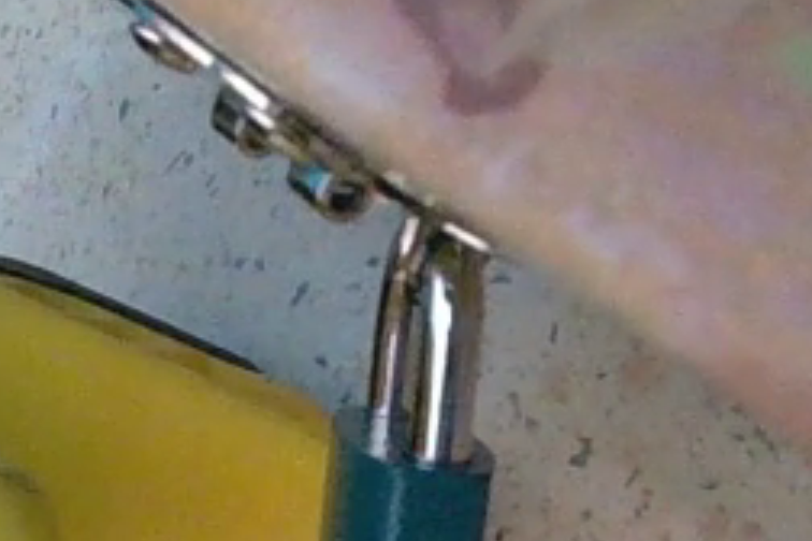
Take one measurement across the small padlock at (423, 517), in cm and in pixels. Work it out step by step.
Actual size ≈ 1.2 cm
Endpoints: (325, 506), (485, 524)
Size in the image = sqrt((485 - 325)^2 + (524 - 506)^2) = 161 px
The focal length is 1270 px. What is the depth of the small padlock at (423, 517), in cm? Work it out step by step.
Depth = focal length * actual size / size in the image = 1270 * 1.2 / 161 = 9.5 cm
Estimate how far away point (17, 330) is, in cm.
12.7
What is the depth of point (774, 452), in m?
0.126
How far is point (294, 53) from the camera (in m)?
0.074
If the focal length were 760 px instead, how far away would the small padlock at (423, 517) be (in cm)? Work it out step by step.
Depth = focal length * actual size / size in the image = 760 * 1.2 / 161 = 5.7 cm
